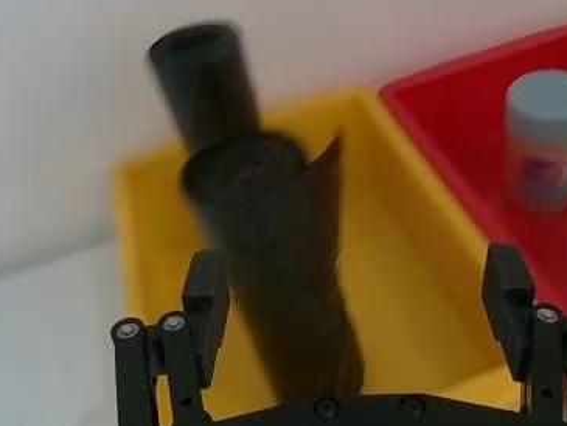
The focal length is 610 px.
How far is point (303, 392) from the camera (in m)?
0.285
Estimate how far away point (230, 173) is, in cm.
21.7
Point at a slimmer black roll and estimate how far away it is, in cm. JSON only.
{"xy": [199, 61], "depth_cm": 28.9}
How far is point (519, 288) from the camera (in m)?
0.157
